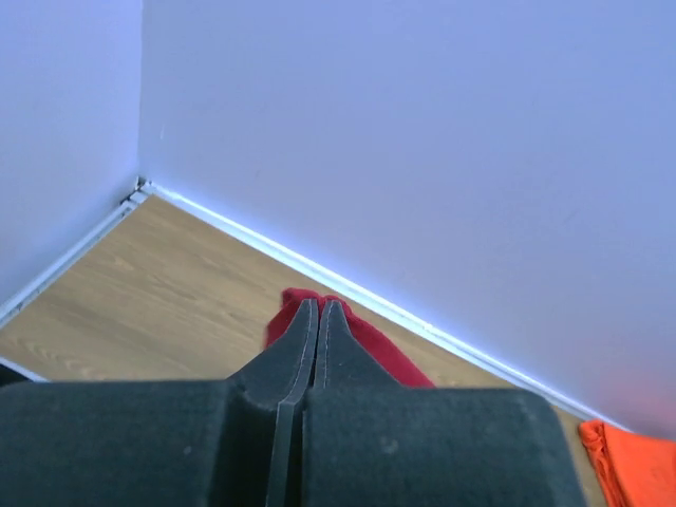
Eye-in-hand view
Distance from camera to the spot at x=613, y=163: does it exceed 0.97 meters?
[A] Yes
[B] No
[B] No
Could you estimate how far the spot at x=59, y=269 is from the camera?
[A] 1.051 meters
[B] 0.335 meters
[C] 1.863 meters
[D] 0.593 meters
[D] 0.593 meters
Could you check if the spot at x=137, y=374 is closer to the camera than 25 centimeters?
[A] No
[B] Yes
[A] No
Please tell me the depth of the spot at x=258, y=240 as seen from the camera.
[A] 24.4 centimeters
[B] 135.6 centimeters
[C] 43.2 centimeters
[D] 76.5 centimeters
[D] 76.5 centimeters
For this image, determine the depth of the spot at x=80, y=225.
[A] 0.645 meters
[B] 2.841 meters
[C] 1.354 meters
[A] 0.645 meters
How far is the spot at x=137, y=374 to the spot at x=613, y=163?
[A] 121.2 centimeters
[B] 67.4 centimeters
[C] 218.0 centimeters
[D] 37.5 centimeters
[B] 67.4 centimeters
